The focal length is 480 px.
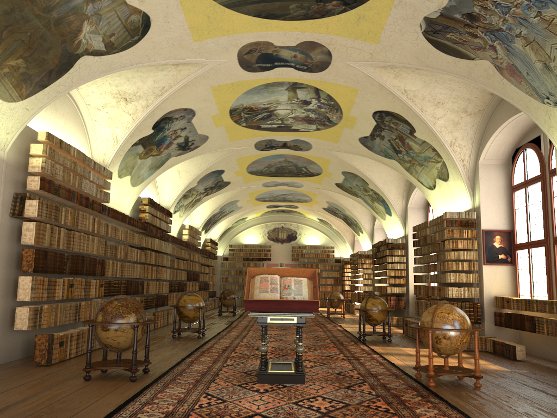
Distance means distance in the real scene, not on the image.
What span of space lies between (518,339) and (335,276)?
988 inches

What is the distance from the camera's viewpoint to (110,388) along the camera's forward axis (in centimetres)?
761

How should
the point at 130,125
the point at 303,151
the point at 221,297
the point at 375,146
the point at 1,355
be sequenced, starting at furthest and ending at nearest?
the point at 221,297
the point at 303,151
the point at 375,146
the point at 130,125
the point at 1,355

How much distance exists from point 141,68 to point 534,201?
415 inches

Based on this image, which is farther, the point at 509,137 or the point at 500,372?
the point at 509,137

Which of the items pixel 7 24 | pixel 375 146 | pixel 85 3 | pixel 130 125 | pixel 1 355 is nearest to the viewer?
pixel 7 24

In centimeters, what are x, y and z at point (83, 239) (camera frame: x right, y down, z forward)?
(-488, 53, 1208)

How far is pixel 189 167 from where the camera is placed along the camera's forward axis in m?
20.9

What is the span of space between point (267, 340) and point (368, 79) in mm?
7517

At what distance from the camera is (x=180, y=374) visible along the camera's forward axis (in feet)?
29.0

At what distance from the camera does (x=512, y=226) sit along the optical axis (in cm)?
1365

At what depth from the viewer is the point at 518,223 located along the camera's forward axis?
1334 cm

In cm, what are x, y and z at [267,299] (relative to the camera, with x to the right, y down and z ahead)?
(-19, 134, 802)

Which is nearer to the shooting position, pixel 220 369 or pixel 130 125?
pixel 220 369

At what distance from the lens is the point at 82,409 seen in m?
6.36

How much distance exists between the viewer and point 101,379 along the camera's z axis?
27.5ft

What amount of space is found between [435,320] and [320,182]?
710 inches

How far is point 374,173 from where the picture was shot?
68.9 feet

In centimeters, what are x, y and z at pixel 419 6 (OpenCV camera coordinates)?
(272, -409, 932)

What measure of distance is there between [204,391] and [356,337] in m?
9.10

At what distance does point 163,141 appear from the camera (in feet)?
52.1

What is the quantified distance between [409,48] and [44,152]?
8201mm
